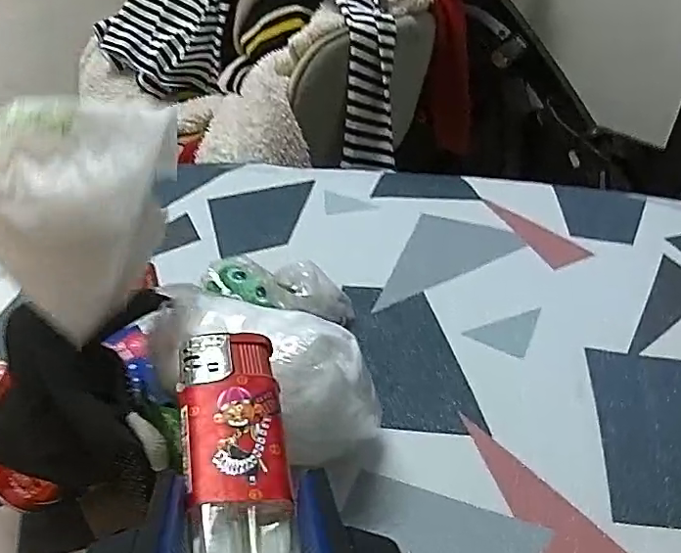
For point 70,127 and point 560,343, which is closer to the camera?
point 70,127

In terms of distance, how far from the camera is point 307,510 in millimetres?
106

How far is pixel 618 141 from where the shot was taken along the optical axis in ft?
3.14

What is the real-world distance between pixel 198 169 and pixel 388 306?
1.134ft

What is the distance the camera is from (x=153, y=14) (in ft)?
3.11

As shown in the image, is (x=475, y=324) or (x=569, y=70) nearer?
(x=475, y=324)

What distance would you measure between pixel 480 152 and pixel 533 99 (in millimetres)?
172

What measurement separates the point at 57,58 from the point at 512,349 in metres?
1.10

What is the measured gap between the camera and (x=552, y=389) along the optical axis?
35.8 centimetres

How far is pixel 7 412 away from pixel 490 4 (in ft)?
3.75

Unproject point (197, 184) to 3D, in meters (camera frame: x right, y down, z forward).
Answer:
(-0.154, -0.103, 0.643)

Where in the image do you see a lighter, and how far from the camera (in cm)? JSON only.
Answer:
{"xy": [237, 439], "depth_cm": 12.5}

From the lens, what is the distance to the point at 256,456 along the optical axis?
124 millimetres

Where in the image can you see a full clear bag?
(318, 371)

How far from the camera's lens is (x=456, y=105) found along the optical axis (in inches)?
39.94

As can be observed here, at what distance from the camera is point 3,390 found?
30.7cm

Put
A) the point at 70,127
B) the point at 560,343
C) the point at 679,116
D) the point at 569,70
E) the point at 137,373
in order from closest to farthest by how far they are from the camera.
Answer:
the point at 70,127 → the point at 137,373 → the point at 560,343 → the point at 679,116 → the point at 569,70

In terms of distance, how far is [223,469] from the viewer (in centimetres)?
12.0

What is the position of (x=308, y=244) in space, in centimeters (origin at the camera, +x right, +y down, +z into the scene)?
(-2.7, -2.8, 51.7)
